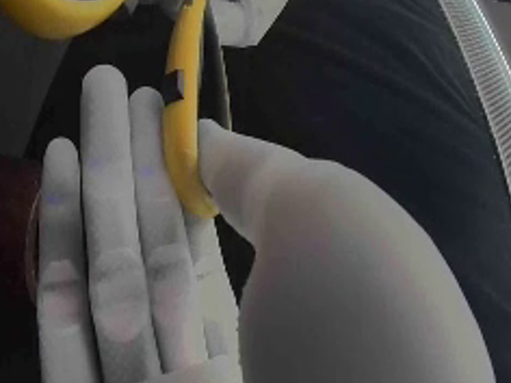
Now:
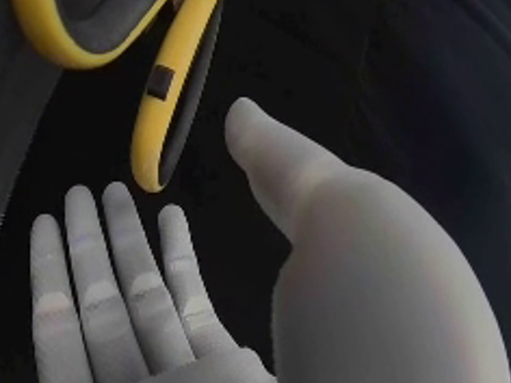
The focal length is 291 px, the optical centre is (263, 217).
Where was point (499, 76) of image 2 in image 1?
[372, 111]
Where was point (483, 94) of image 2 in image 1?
[359, 135]
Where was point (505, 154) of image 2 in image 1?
[390, 181]
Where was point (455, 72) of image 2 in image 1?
[328, 127]
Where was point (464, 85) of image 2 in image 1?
[338, 136]
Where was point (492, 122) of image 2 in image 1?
[372, 157]
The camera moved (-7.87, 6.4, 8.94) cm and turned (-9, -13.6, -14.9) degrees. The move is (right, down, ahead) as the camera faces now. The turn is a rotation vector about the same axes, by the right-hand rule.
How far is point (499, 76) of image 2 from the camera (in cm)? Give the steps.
Match in image 1: (372, 111)
Lens distortion: too large to triangulate
Estimated depth ~ 76.3 cm
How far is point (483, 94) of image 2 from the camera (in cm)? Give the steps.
Match in image 1: (359, 135)
Lens distortion: too large to triangulate
Estimated depth ~ 73.1 cm
